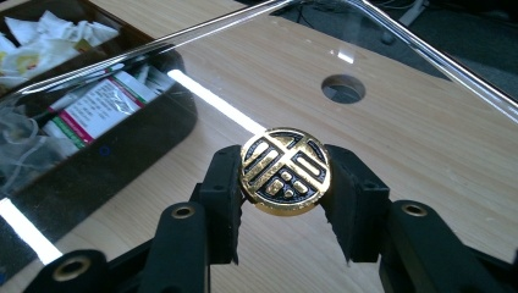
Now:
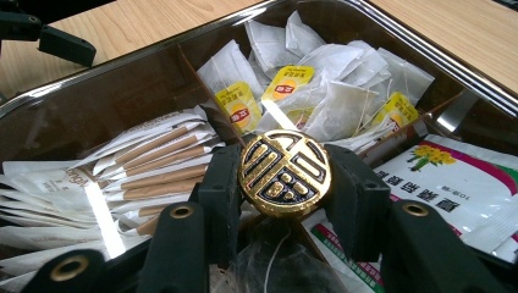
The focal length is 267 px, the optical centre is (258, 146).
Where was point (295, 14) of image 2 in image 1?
[47, 12]
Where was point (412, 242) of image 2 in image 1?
on the gripper
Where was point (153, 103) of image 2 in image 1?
out of view
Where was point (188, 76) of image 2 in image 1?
out of view
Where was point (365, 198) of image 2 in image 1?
on the gripper
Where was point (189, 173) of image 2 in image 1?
out of view
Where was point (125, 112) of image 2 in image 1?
out of view
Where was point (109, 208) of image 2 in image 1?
out of view
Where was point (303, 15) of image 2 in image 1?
[54, 12]
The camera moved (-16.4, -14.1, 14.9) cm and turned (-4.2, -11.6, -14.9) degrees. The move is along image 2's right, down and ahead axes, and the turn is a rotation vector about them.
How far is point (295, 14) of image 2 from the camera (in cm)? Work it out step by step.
Match in image 1: (47, 12)
Lens distortion: small
Corrected for the turn = (47, 12) rotated by (4.2, 11.6, 14.9) degrees = (155, -37)
Parallax in x = 155 - 295 = -140 px
Pixels from centre = 155 - 258 = -103 px
Depth = (focal length * move right - pixels from centre * move ahead) / parallax = (267 * (-16.4) - (-103) * 14.9) / (-140) = (-4378.8 - (-1534.7)) / (-140) = -2844.1 / (-140) = 20.3 cm
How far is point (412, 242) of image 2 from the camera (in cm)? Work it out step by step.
Match in image 1: it moves with the camera, so can't triangulate
Depth: about 5.6 cm
